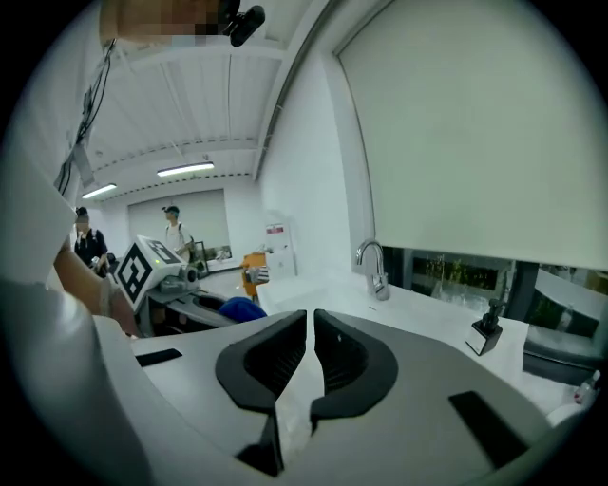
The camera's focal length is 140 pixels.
Operator: Give me the direct distance from the point at x=256, y=129 to the point at x=433, y=181. Give it in feet. Spell it out.
Robot: nine feet
Operator: How far into the scene is the point at x=256, y=129, counting from the camera (feet)? Spell it out.
Robot: seven feet
Operator: If I'm looking through this camera, how far away is the point at x=408, y=276 (feet)? Spell it out.
Robot: four feet
Operator: Estimate how far from the lens the point at x=290, y=236 is. Give it in feet. Spell it out.
Robot: six feet
Operator: depth from camera for the point at x=234, y=293
Give it in feet. Spell it out.
Robot: eight feet
Operator: How much distance separates the camera from the point at x=399, y=279 (feet)? Spell it out.
Robot: three feet
Operator: What distance separates the point at x=296, y=213 from the camera (feet)? Spell it out.
Robot: five feet
